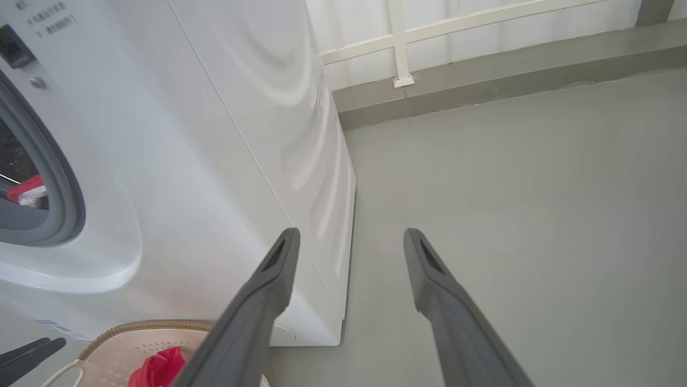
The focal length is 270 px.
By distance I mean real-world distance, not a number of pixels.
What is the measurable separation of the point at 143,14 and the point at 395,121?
896 mm

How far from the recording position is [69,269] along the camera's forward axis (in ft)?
1.113

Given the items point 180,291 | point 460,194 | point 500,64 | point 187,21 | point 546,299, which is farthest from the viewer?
point 500,64

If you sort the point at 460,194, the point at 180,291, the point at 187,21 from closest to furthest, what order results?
the point at 187,21
the point at 180,291
the point at 460,194

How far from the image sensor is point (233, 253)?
0.832ft

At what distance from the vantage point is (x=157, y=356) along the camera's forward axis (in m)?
0.395

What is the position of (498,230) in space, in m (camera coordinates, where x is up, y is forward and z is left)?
(-0.030, 0.508, -0.302)

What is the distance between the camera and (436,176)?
67.7cm

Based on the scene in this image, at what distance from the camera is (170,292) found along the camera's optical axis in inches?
12.65

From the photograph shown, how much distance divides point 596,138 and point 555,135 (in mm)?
84

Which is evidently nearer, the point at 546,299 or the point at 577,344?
the point at 577,344

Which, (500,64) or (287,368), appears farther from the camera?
(500,64)

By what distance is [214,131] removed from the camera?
19.3 centimetres

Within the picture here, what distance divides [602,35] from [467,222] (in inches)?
38.33

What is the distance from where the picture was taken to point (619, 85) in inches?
29.21

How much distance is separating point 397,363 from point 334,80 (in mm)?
1002

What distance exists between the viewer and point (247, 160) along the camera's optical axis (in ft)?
0.754

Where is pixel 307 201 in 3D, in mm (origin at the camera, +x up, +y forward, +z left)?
(18, 356, 47)

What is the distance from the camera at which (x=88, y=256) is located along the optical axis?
31.4cm

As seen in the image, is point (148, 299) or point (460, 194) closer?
point (148, 299)

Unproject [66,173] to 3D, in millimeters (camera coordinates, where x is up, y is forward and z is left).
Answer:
(36, 225, 245)

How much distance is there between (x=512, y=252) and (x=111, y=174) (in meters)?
0.561

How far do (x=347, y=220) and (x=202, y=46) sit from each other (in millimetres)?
414
